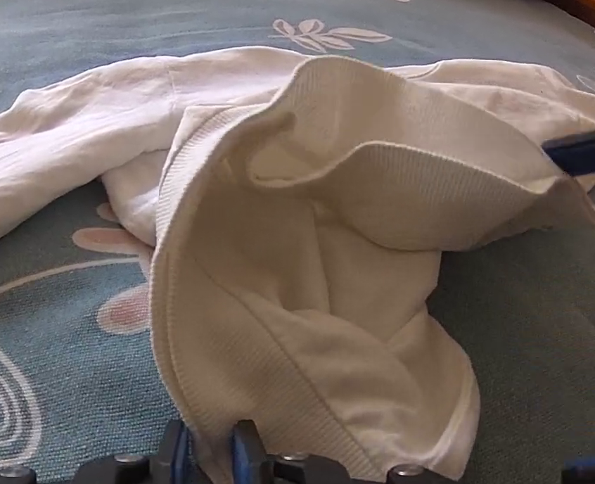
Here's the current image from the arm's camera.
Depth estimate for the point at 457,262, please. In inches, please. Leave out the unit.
9.5
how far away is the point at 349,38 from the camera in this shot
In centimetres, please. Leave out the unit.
46.8
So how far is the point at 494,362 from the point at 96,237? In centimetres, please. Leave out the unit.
17.7
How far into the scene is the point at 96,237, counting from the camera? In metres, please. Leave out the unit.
0.218
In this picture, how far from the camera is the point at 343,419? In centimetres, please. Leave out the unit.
14.9
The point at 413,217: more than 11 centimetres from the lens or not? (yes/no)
yes
